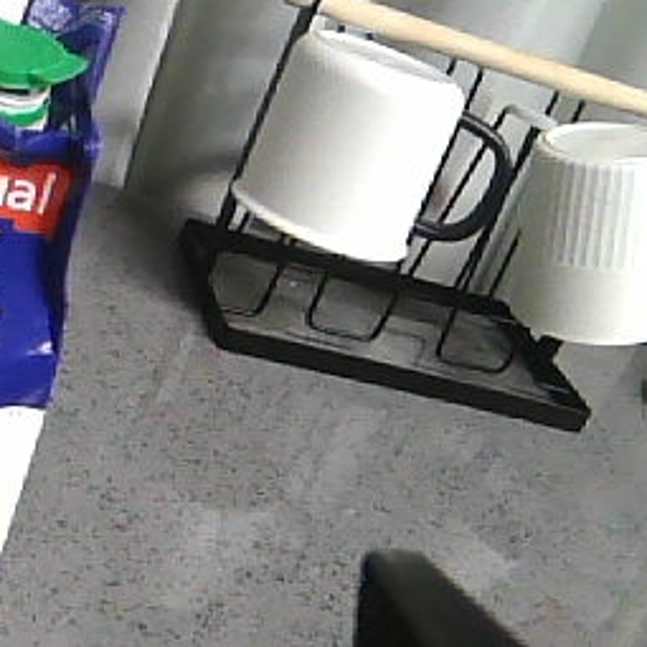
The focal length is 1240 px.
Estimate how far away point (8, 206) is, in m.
0.312
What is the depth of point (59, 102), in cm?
31.4
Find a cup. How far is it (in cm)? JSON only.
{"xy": [605, 183], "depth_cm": 62.4}
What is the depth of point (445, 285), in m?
0.814
